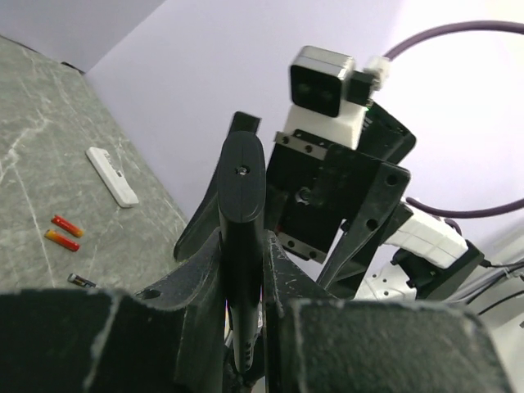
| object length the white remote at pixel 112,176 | 5.3 inches. |
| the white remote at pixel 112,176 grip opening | 1.6 inches. |
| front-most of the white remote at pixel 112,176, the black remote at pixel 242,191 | The black remote. |
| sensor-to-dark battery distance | 15.7 inches. |
